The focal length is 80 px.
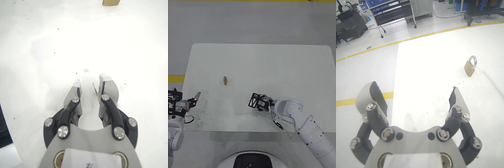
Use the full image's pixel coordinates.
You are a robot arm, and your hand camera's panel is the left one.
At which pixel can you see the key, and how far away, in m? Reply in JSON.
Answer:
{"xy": [95, 89], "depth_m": 0.135}

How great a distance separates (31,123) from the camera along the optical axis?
12.6cm

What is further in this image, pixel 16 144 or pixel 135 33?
pixel 135 33

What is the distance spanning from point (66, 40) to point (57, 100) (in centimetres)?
10.9

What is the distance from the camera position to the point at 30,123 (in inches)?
4.96

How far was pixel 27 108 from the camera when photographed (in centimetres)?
12.6

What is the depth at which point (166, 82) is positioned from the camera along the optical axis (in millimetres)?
148

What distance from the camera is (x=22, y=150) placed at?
12.3 cm

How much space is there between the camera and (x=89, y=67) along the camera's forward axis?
13.7cm

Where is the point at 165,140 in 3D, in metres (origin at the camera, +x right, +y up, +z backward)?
(0.176, -0.125, -0.141)

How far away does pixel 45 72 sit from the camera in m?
0.130

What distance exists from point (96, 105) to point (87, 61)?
81mm

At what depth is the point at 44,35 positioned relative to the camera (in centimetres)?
13.7

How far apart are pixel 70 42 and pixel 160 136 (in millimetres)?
263

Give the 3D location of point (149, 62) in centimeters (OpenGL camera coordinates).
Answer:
(14.0, 4.6, -14.6)

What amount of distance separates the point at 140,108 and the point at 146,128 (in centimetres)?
4.3

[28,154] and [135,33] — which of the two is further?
[135,33]
